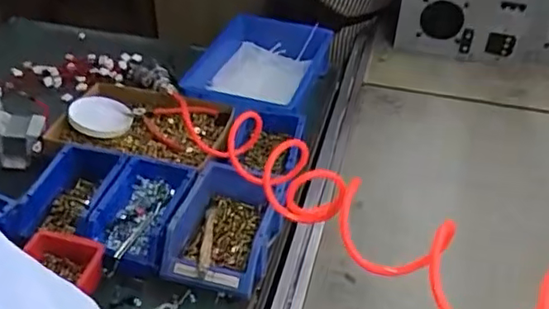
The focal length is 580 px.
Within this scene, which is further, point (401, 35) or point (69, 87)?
point (401, 35)

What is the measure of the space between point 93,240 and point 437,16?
82.3 centimetres

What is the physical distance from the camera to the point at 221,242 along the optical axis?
0.81 meters

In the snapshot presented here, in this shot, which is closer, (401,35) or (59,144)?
(59,144)

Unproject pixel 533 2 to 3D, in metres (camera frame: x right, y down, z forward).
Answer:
(0.506, -0.296, 1.133)

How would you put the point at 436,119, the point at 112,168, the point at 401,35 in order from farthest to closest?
the point at 401,35
the point at 436,119
the point at 112,168

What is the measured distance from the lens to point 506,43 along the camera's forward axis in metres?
1.19

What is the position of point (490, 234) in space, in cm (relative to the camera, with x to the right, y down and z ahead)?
(37.3, 13.8, 100.1)

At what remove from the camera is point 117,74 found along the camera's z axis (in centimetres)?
114.5

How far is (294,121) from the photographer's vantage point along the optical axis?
0.95 metres

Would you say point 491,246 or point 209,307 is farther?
point 491,246

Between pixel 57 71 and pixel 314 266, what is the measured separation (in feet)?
2.17

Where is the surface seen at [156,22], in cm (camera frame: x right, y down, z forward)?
(-43.9, -49.2, 216.4)

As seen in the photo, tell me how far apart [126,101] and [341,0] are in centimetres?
58.0

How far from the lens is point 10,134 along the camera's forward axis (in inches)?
36.01

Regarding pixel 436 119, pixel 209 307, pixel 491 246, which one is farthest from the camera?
pixel 436 119

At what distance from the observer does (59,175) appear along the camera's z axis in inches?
35.52

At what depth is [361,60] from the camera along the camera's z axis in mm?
1223

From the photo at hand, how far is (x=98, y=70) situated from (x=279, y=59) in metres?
0.37

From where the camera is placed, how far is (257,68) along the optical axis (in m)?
1.23

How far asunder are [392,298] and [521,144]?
0.46m

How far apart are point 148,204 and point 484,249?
0.58 metres

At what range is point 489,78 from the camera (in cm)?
118.3
